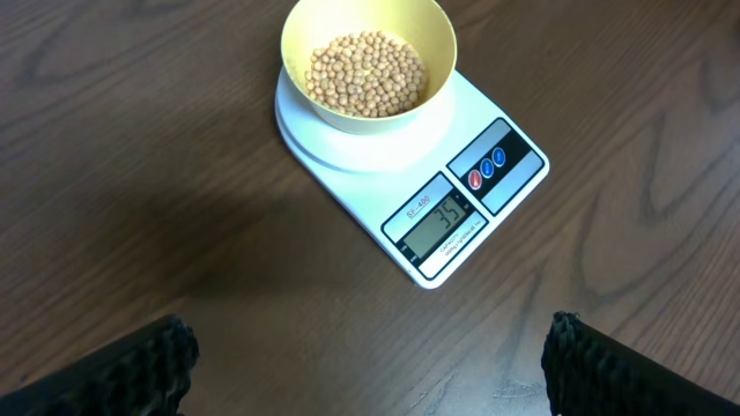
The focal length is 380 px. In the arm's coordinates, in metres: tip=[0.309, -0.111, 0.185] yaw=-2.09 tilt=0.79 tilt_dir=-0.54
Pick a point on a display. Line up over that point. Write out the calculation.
Display: pixel (448, 214)
Where the gripper would land: (362, 339)
Error right in the picture: about 0.063 m
Error up in the picture: about 0.091 m
Picture right, in the arm's axes = (cos(yaw), sin(yaw)) = (cos(-2.09), sin(-2.09)) = (-0.496, -0.868)
Picture up, in the arm's axes = (-sin(yaw), cos(yaw)) = (0.868, -0.496)
Move = error right * picture right + error up * picture up = 0.063 * (-0.496, -0.868) + 0.091 * (0.868, -0.496) = (0.048, -0.100) m
New position = tip + move = (0.309, -0.111) + (0.048, -0.100) = (0.357, -0.211) m
Distance to move = sqrt(0.048^2 + (-0.100)^2) = 0.111 m
Lined up to begin with (within 0.02 m)? 0.111 >= 0.02, so no
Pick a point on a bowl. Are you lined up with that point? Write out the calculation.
Bowl: pixel (322, 19)
Where the gripper would land: (362, 339)
Error right in the picture: about -0.035 m
Error up in the picture: about 0.222 m
Picture right, in the arm's axes = (cos(yaw), sin(yaw)) = (cos(-2.09), sin(-2.09)) = (-0.496, -0.868)
Picture up, in the arm's axes = (-sin(yaw), cos(yaw)) = (0.868, -0.496)
Move = error right * picture right + error up * picture up = -0.035 * (-0.496, -0.868) + 0.222 * (0.868, -0.496) = (0.210, -0.080) m
New position = tip + move = (0.309, -0.111) + (0.210, -0.080) = (0.519, -0.191) m
Distance to move = sqrt(0.210^2 + (-0.080)^2) = 0.225 m
Lined up (within 0.02 m)? 0.225 >= 0.02, so no
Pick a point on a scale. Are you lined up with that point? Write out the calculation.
Scale: pixel (430, 180)
Where the gripper would land: (362, 339)
Error right in the picture: about 0.051 m
Error up in the picture: about 0.117 m
Picture right, in the arm's axes = (cos(yaw), sin(yaw)) = (cos(-2.09), sin(-2.09)) = (-0.496, -0.868)
Picture up, in the arm's axes = (-sin(yaw), cos(yaw)) = (0.868, -0.496)
Move = error right * picture right + error up * picture up = 0.051 * (-0.496, -0.868) + 0.117 * (0.868, -0.496) = (0.076, -0.102) m
New position = tip + move = (0.309, -0.111) + (0.076, -0.102) = (0.385, -0.213) m
Distance to move = sqrt(0.076^2 + (-0.102)^2) = 0.127 m
Lined up (within 0.02 m)? 0.127 >= 0.02, so no
